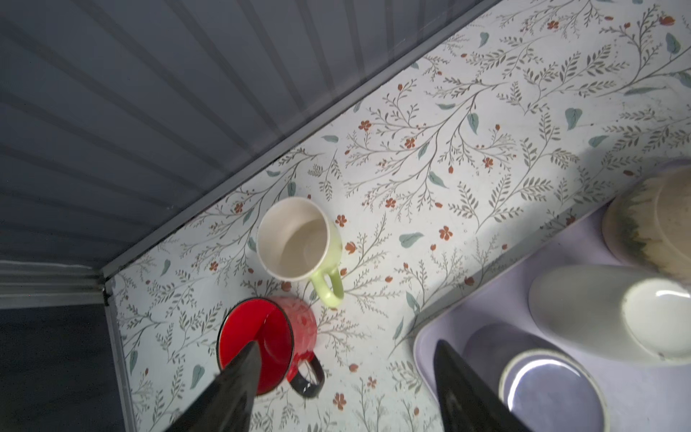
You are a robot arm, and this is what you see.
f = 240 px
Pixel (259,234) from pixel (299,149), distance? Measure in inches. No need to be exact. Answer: 7 inches
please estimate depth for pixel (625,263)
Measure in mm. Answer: 259 millimetres
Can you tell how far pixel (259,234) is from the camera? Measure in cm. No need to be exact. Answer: 26 centimetres
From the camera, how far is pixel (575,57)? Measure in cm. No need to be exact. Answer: 33 centimetres
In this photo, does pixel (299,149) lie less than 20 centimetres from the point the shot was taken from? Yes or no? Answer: no
